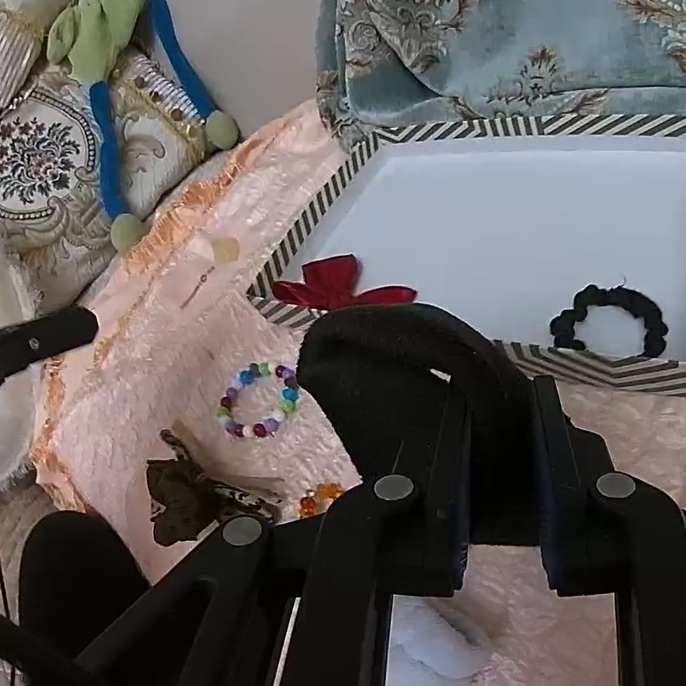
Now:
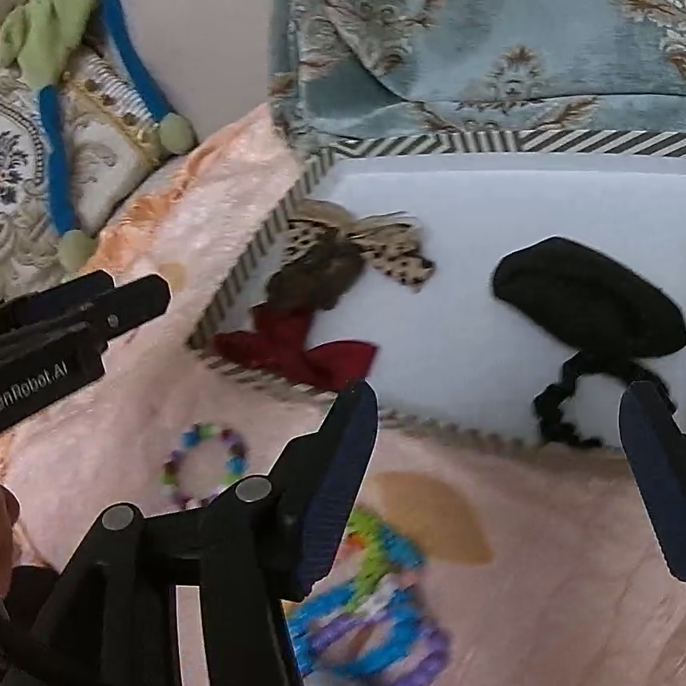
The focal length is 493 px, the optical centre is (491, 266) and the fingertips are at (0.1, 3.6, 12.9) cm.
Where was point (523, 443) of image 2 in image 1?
[539, 348]
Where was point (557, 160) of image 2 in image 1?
[573, 141]
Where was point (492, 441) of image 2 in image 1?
[513, 347]
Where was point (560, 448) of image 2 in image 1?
[572, 352]
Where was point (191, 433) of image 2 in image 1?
[247, 372]
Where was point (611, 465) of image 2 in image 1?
[617, 367]
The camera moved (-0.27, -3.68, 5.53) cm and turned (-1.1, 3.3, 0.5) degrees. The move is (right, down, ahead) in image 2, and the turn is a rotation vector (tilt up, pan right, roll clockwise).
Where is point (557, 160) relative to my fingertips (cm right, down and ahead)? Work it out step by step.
Match in image 1: (573, 141)
Lens distortion: small
Without the rotation = (573, 141) rotated by (1.1, -3.3, -0.5) degrees = (543, 131)
Shift in y = 131 - 160 = -29 px
Pixels from centre = 131 - 266 = -135 px
Depth = (focal length * move down - pixels from centre * move ahead) / shift = (493 * (-3.68) - (-135) * 5.53) / (-29) = (-1814.24 - (-746.55)) / (-29) = -1067.69 / (-29) = 36.8 cm
Right of the camera ≈ 5.1 cm
Down from the camera ≈ -8.1 cm
From the fingertips = (right, down, depth) - fingertips = (5.1, -8.1, 36.8) - (0.1, 3.6, 12.9) = (5.0, -11.7, 23.9) cm
If I closed now, would that point be between the fingertips? no
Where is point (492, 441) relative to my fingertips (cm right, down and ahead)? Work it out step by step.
Match in image 1: (513, 347)
Lens distortion: small
Without the rotation = (513, 347) rotated by (1.1, -3.3, -0.5) degrees = (485, 337)
Shift in y = 337 - 441 = -104 px
Pixels from centre = 337 - 266 = 71 px
Depth = (focal length * move down - pixels from centre * move ahead) / shift = (493 * (-3.68) - 71 * 5.53) / (-104) = (-1814.24 - 392.63) / (-104) = -2206.87 / (-104) = 21.2 cm
Right of the camera ≈ 0.1 cm
Down from the camera ≈ 7.8 cm
From the fingertips = (right, down, depth) - fingertips = (0.1, 7.8, 21.2) - (0.1, 3.6, 12.9) = (0.0, 4.2, 8.3) cm
If I closed now, would that point be between the fingertips? no
